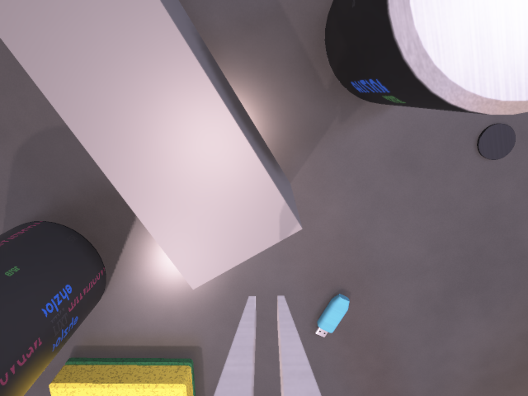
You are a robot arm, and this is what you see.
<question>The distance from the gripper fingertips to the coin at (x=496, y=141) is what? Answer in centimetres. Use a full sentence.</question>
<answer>Measured at the fingertips, my distance to the coin at (x=496, y=141) is 17.8 cm.</answer>
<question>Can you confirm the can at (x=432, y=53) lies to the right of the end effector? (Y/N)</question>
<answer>Y</answer>
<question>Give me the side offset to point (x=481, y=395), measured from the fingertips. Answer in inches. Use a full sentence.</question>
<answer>The arm's lateral step to align the jaws with point (x=481, y=395) is 6.6 in right.</answer>
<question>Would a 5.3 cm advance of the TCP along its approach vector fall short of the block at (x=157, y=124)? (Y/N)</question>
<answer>N</answer>
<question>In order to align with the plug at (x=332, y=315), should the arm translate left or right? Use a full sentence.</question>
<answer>Horizontally, the plug at (x=332, y=315) is offset from the gripper to the right.</answer>
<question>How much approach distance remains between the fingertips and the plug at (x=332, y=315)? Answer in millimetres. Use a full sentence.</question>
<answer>The gripper's remaining advance to be level with the plug at (x=332, y=315) is 96 mm.</answer>
